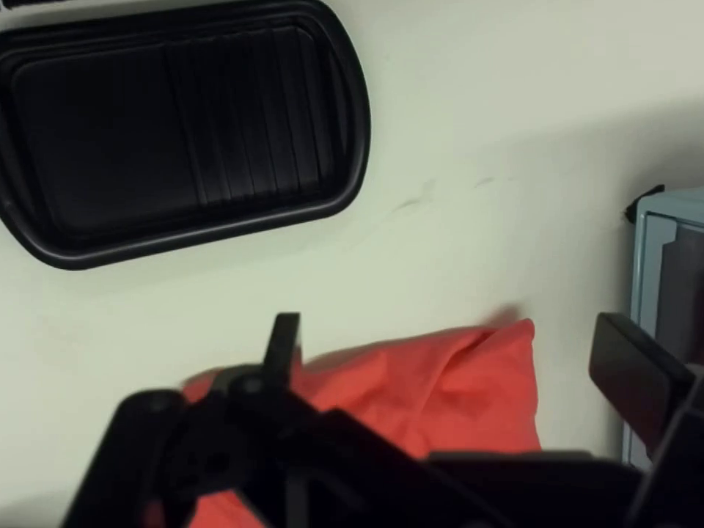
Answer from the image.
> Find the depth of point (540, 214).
19.0 inches
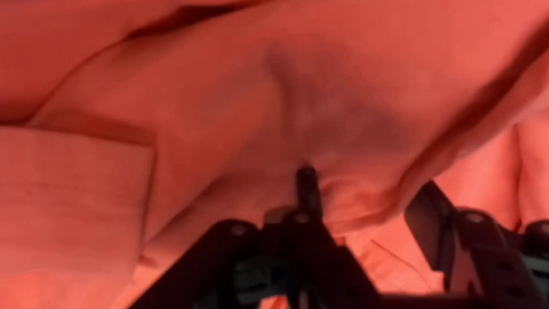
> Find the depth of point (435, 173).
6.3 inches
